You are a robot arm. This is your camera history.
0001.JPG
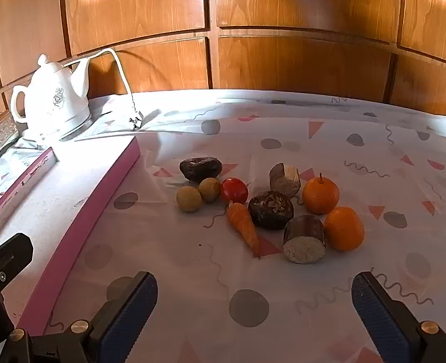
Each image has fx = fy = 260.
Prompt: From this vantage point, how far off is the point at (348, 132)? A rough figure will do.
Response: approx. 37 centimetres

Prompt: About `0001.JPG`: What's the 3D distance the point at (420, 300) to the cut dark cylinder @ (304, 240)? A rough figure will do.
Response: approx. 12 centimetres

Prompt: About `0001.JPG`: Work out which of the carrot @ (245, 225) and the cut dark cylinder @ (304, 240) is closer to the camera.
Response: the cut dark cylinder

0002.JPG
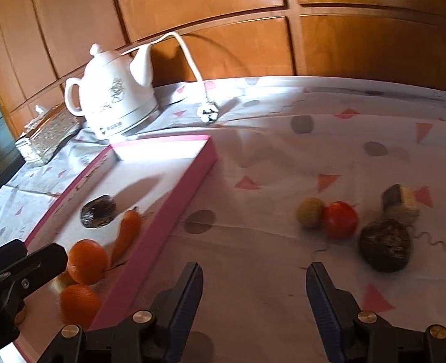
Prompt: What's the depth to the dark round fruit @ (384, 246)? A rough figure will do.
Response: approx. 15 centimetres

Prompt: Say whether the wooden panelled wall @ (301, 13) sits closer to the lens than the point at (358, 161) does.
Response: no

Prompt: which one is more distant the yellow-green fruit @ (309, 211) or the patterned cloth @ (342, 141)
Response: the patterned cloth

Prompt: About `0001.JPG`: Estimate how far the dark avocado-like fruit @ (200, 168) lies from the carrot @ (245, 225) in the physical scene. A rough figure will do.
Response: approx. 9 centimetres

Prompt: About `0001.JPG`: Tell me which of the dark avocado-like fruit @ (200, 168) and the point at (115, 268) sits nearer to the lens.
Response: the point at (115, 268)

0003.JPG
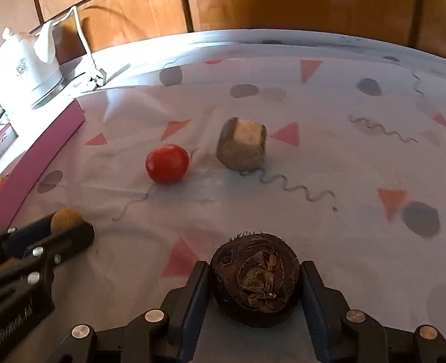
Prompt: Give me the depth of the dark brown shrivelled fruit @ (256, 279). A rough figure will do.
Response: approx. 10 centimetres

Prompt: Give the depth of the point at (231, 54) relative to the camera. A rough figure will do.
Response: approx. 34 centimetres

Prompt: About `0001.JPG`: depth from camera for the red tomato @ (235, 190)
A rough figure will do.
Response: approx. 26 centimetres

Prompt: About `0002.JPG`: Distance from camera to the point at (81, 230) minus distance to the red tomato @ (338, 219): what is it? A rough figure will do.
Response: approx. 9 centimetres

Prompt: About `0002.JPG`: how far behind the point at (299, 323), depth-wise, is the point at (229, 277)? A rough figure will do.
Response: approx. 4 centimetres

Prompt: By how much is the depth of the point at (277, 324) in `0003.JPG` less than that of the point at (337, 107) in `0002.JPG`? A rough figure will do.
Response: 25 centimetres

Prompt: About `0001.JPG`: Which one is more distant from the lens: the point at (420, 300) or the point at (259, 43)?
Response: the point at (259, 43)

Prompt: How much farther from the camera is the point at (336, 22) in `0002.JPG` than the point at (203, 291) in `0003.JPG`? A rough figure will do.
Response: 24 centimetres

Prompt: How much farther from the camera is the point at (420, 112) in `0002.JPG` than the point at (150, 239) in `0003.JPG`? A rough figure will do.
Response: 15 centimetres

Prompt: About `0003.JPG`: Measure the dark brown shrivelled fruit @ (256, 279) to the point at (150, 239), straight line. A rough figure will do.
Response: approx. 7 centimetres

